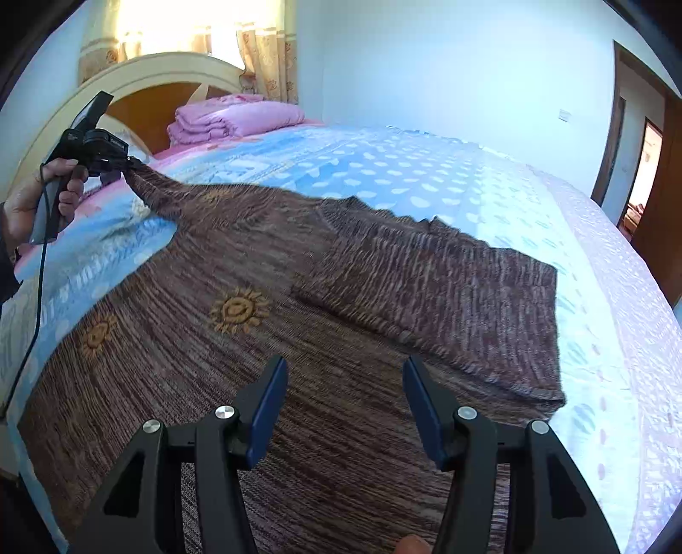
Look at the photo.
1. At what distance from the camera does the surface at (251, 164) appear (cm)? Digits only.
51.1
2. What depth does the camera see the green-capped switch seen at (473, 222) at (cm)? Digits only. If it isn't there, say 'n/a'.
n/a
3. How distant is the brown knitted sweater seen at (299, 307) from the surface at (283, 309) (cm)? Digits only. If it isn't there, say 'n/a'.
1.2
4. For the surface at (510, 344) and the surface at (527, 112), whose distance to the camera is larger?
surface at (527, 112)
